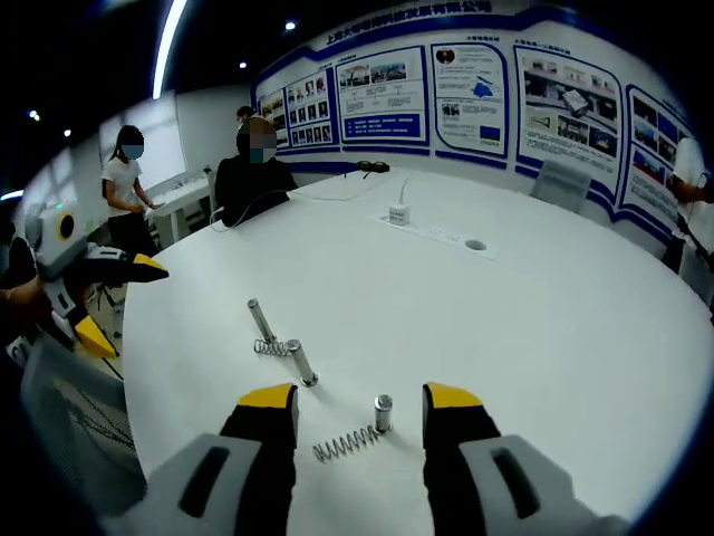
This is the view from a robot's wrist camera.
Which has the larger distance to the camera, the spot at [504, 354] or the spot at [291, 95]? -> That's the spot at [291, 95].
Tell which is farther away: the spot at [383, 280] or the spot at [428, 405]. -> It's the spot at [383, 280].
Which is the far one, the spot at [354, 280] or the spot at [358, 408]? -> The spot at [354, 280], it's more distant.
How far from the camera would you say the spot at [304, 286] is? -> I'd say 34 centimeters.
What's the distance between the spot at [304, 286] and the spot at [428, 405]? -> It's about 28 centimeters.
